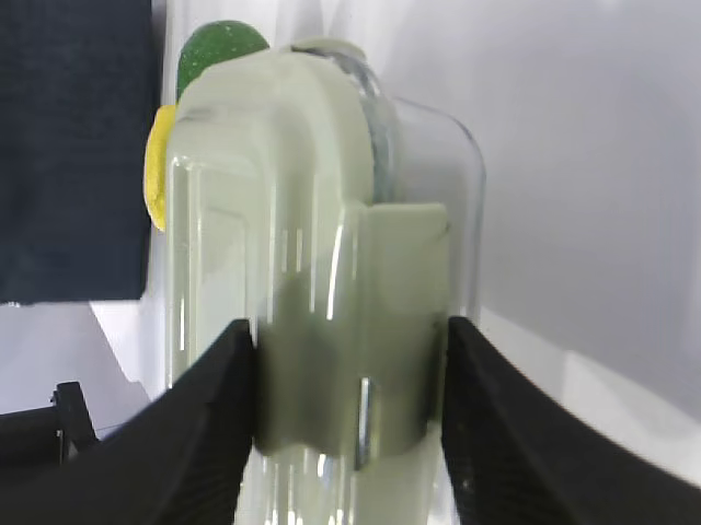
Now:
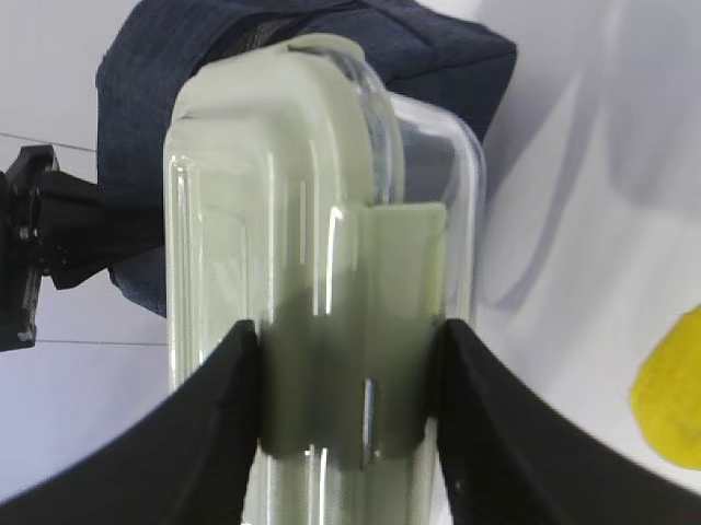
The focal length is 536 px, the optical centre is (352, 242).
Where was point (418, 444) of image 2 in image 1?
moved
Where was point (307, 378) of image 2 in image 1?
moved
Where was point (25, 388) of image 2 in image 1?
out of view
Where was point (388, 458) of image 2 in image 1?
moved
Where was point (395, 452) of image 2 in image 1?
moved
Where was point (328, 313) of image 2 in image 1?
moved
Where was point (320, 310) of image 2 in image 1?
moved
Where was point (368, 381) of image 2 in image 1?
moved
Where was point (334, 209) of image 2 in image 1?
moved
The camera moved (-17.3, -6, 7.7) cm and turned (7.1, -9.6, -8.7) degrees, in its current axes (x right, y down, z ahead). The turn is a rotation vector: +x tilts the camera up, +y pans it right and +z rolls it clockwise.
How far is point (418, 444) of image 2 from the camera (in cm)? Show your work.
Match in image 1: it moved, so can't triangulate
Depth by eye ≈ 10.6 cm
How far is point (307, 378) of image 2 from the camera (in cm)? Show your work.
Match in image 1: it moved, so can't triangulate
Depth by eye ≈ 10.2 cm
